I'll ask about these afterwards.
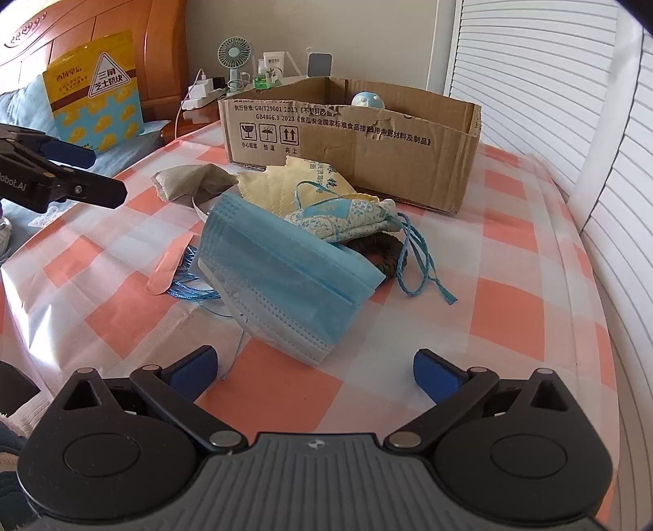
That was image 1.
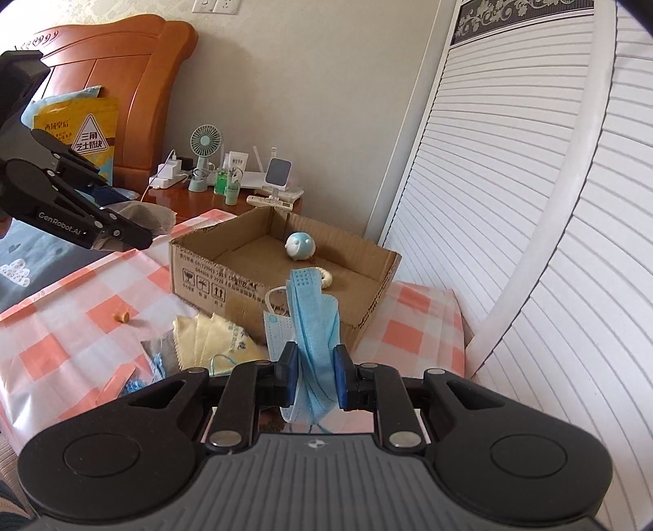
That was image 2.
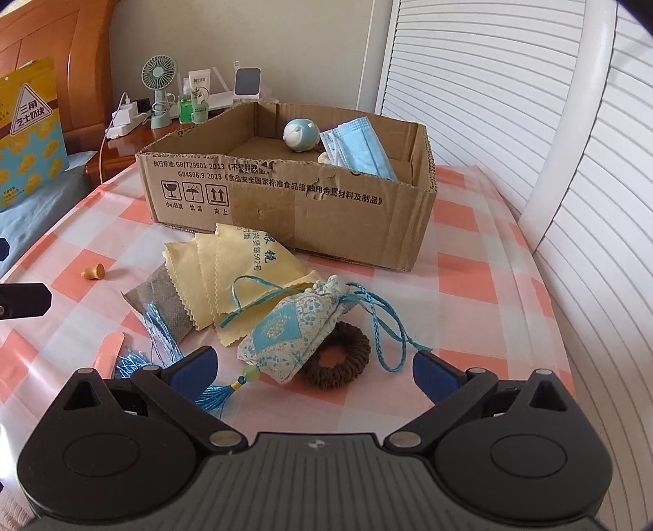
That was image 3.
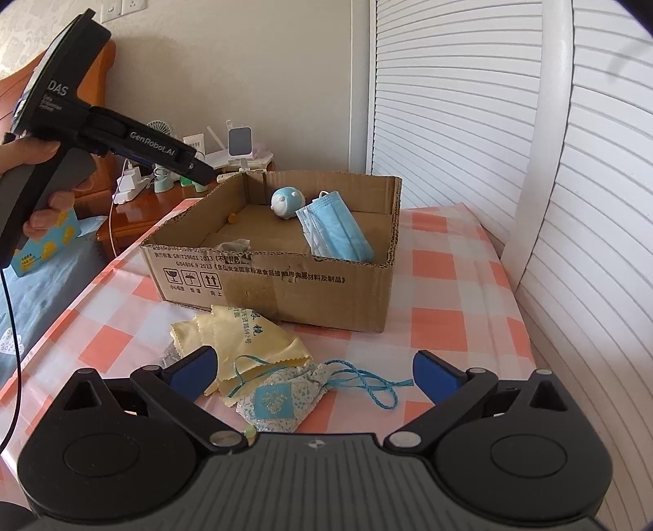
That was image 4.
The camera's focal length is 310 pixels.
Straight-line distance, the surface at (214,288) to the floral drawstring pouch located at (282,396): 0.128 metres.
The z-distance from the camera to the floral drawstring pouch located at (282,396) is 0.205 metres.
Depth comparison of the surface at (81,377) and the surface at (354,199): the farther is the surface at (354,199).
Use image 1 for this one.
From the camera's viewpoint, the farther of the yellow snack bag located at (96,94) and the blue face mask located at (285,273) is the yellow snack bag.
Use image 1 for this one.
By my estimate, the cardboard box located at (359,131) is 0.226 metres from the camera.
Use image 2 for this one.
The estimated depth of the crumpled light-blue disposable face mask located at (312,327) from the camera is 0.147 metres.
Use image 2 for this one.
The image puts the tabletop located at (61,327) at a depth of 0.265 metres.
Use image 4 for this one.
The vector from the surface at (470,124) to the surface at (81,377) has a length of 0.590 metres.
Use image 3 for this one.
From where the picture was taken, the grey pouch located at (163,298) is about 0.186 metres away.
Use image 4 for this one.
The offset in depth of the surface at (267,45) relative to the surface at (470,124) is 0.300 metres.
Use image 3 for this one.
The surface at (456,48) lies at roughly 0.447 metres from the camera.
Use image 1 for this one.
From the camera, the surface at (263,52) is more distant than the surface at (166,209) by 0.537 metres.
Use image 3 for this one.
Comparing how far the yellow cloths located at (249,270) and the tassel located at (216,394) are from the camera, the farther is the yellow cloths.
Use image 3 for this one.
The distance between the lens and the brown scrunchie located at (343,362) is 0.178 metres.
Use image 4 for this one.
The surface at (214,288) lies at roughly 0.279 metres from the camera.
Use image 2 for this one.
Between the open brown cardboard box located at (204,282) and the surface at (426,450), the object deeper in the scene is the open brown cardboard box located at (204,282).
